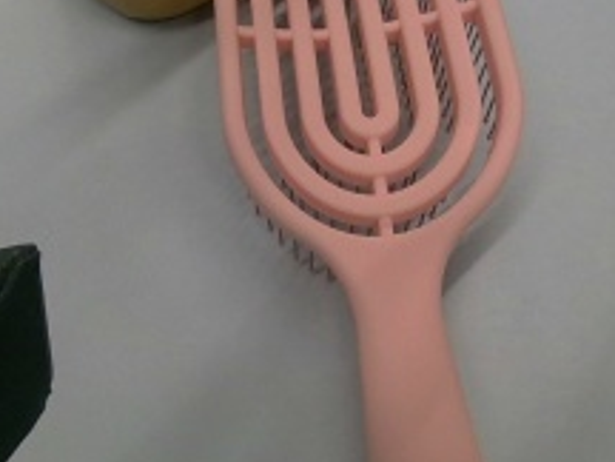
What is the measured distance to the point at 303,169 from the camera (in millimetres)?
148

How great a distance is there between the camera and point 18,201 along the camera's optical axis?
0.587 feet

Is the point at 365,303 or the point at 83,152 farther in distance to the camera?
the point at 83,152

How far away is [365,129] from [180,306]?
0.223ft

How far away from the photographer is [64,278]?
170 mm

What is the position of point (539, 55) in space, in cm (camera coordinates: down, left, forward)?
(-5.6, -7.3, 20.0)

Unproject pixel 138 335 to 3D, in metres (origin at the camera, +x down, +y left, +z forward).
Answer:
(0.028, 0.045, 0.163)

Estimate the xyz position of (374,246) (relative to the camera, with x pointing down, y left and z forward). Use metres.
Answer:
(0.004, -0.015, 0.146)

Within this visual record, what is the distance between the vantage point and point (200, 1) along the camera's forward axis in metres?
0.198

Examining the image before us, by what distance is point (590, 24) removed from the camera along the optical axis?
20.5 centimetres

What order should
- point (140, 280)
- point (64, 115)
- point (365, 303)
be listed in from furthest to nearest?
point (64, 115), point (140, 280), point (365, 303)

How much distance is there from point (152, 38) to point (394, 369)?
0.443 feet

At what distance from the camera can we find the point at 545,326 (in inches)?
6.49

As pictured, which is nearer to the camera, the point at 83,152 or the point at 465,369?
the point at 465,369

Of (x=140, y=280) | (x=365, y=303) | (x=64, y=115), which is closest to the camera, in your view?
(x=365, y=303)

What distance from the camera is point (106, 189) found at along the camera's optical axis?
18.0 cm

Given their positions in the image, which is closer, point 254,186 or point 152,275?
point 254,186

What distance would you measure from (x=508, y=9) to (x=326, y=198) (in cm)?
10.8

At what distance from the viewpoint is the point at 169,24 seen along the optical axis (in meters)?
0.205

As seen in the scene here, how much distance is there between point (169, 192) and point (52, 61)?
6.5 cm

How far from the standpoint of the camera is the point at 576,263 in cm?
17.2

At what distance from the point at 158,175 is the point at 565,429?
12.9 centimetres

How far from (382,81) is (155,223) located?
0.075m
